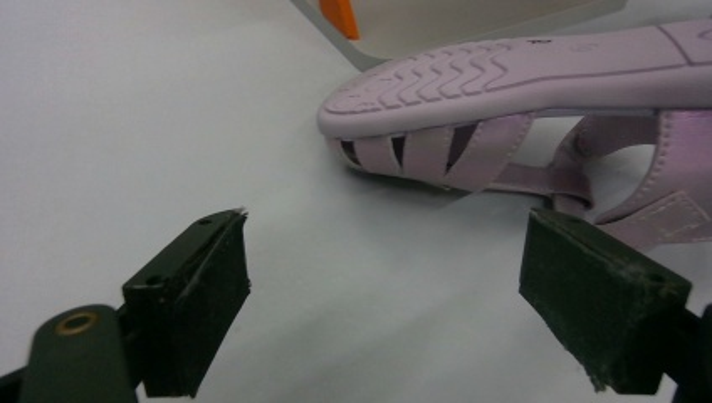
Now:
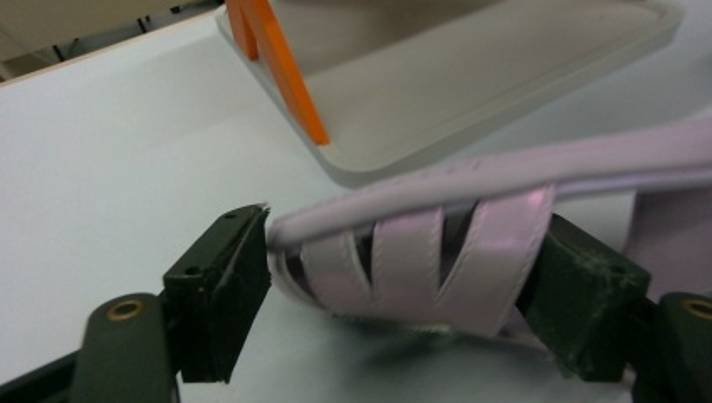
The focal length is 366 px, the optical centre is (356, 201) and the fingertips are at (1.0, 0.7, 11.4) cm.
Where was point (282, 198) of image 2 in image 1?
[312, 83]
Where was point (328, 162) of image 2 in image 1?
[359, 52]
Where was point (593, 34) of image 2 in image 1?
out of view
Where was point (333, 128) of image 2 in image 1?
[363, 27]
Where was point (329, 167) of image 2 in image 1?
[359, 57]
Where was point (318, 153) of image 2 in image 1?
[347, 46]
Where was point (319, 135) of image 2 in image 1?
[352, 31]
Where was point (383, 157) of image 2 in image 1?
[404, 51]
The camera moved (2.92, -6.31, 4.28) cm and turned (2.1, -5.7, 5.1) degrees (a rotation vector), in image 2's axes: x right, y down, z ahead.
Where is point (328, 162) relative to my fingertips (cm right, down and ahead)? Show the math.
In image 1: (359, 52)
Lens distortion: small
Without the rotation = (359, 52) rotated by (-2.1, 5.7, -5.1) degrees = (383, 66)
Disparity in y = 66 - 162 = -96 px
Pixels from centre = 66 - 201 = -135 px
Depth = (focal length × move down - pixels from centre × move ahead) / disparity = (366 × (-6.31) - (-135) × 4.28) / (-96) = (-2309.46 - (-577.8)) / (-96) = -1731.66 / (-96) = 18.0 cm
Right of the camera = (x - centre x) × depth / focal length = (328 - 356) × 18.0 / 366 = -1.4 cm
Down from the camera = (y - centre y) × depth / focal length = (162 - 201) × 18.0 / 366 = -1.9 cm
From the fingertips = (right, down, depth) - fingertips = (-1.4, -1.9, 18.0) - (1.0, 0.7, 11.4) = (-2.4, -2.6, 6.6) cm
Between the fingers? no
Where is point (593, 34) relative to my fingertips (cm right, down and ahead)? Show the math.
In image 1: out of view, so can't triangulate
Depth ≈ 23.1 cm
Right of the camera ≈ 15.2 cm
Down from the camera ≈ -10.7 cm
From the fingertips = (right, down, depth) - fingertips = (15.2, -10.7, 23.1) - (1.0, 0.7, 11.4) = (14.2, -11.4, 11.7) cm
Between the fingers? no
